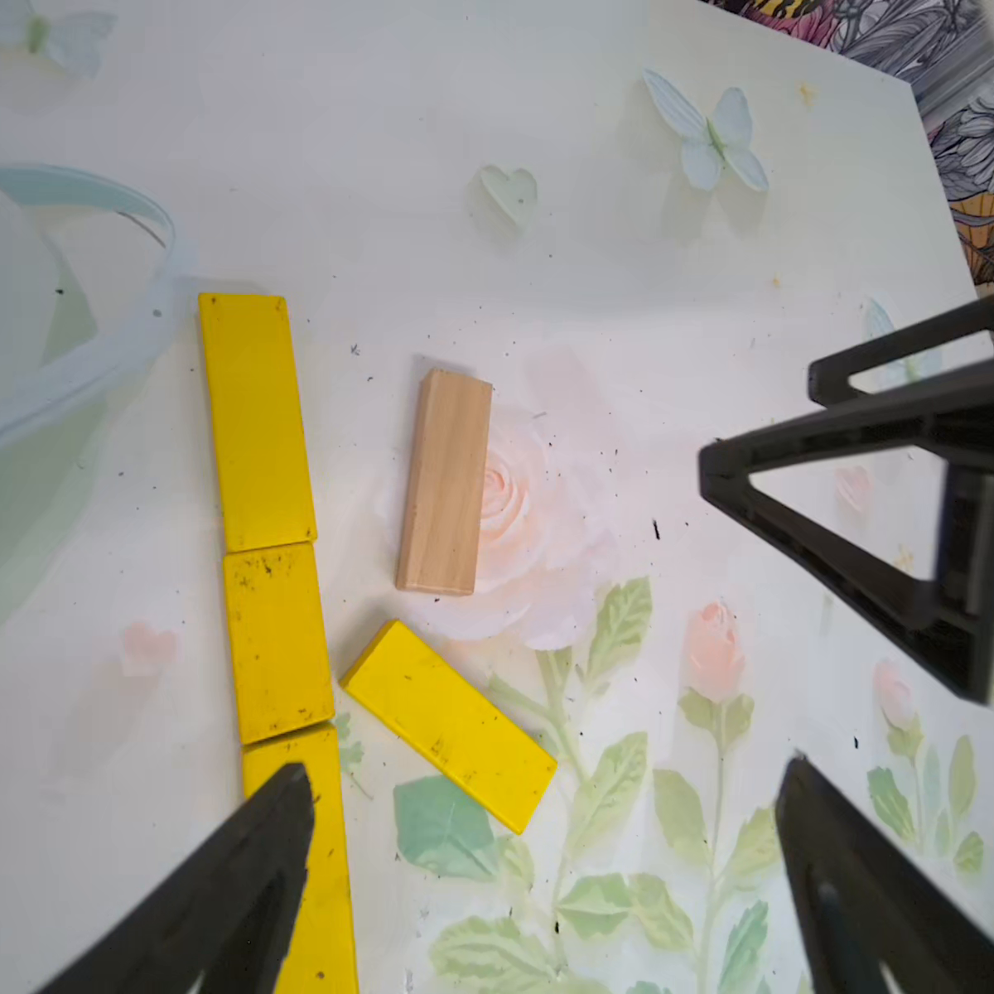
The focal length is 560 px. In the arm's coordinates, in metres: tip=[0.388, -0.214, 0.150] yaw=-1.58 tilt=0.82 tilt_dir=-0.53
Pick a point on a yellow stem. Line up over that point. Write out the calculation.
Yellow stem: pixel (261, 422)
Where the gripper would land: (387, 699)
Offset right in the picture ≈ -0.051 m
Offset up in the picture ≈ 0.094 m
Picture right, in the arm's axes = (cos(yaw), sin(yaw)) = (cos(-1.58), sin(-1.58)) = (-0.009, -1.000)
Picture up, in the arm's axes = (-sin(yaw), cos(yaw)) = (1.000, -0.009)
Move = offset right × picture right + offset up × picture up = -0.051 × (-0.009, -1.000) + 0.094 × (1.000, -0.009) = (0.094, 0.050) m
Target = tip + move = (0.388, -0.214) + (0.094, 0.050) = (0.482, -0.164) m
Distance to move = √(0.094² + 0.050²) = 0.106 m
Lined up to begin with (within 0.02 m)? 0.106 ≥ 0.02, so no
